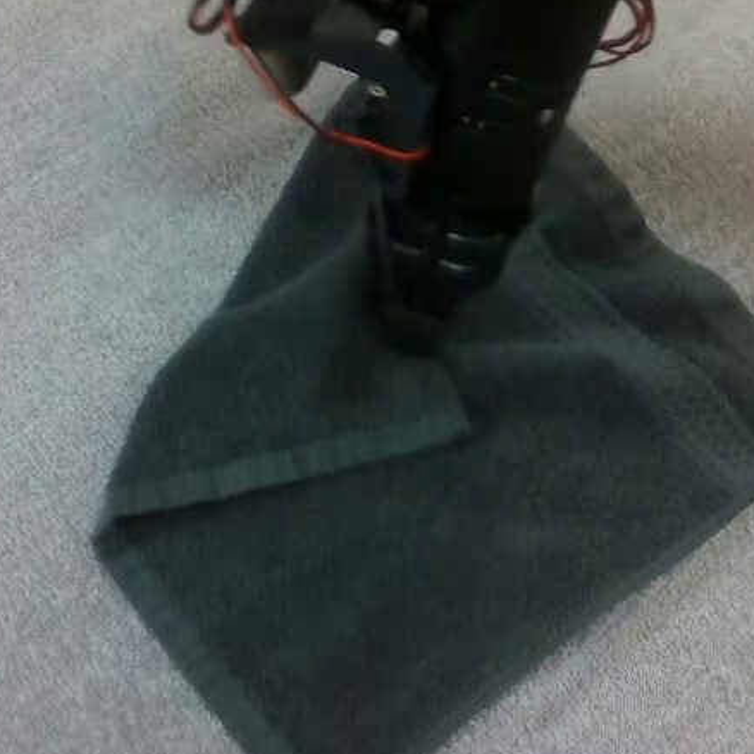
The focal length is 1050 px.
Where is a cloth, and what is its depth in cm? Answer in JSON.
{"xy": [357, 532], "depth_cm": 39.2}
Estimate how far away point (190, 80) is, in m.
0.490
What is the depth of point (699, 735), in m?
0.382
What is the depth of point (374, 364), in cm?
41.5
